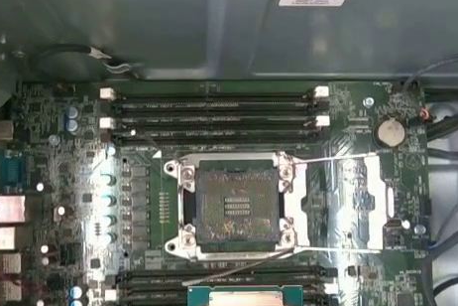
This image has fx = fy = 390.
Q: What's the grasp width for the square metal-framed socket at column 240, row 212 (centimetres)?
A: 8.6
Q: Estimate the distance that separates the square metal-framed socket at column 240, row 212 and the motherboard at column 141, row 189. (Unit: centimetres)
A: 7.2
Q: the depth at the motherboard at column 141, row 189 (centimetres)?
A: 27.6
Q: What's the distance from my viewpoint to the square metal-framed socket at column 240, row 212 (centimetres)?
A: 28.0
